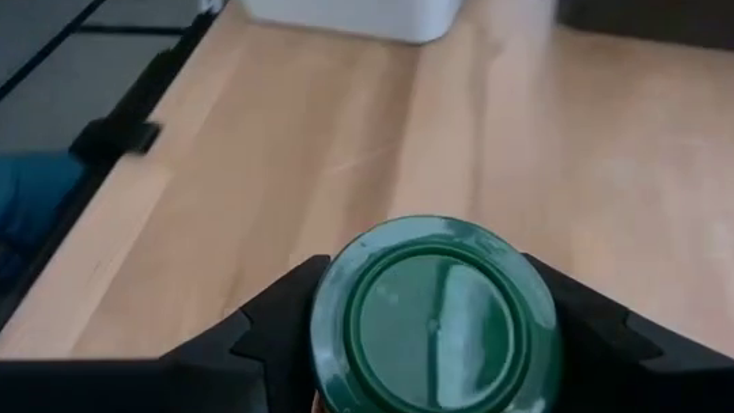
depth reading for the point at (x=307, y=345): 7.6 cm
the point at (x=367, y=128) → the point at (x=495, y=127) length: 7.9 cm
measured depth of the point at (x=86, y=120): 159.6 cm
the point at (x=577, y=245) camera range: 21.5 cm
